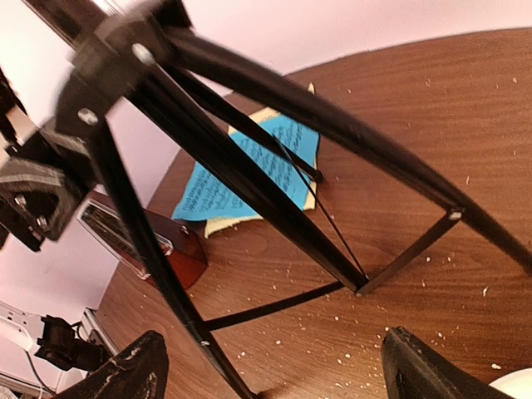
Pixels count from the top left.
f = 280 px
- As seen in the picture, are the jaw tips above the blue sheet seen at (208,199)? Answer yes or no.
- No.
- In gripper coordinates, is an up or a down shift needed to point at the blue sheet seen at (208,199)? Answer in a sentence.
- It's down.
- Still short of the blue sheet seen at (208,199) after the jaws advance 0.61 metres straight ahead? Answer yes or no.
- no
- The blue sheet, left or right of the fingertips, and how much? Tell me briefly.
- 0.116 metres left or so.
